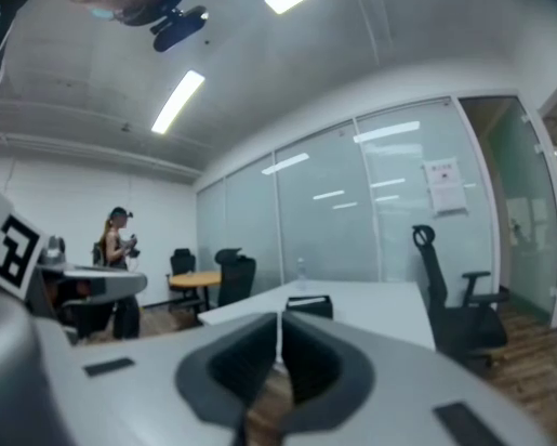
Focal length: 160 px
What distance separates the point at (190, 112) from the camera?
2.40 m
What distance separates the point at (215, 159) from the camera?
3.12 m
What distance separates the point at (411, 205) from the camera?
1.19 m
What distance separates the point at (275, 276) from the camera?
2.01 m
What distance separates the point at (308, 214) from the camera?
1.80 m
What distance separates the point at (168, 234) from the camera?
3.05 m
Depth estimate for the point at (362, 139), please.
1.48 m
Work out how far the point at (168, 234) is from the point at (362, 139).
3.72 m
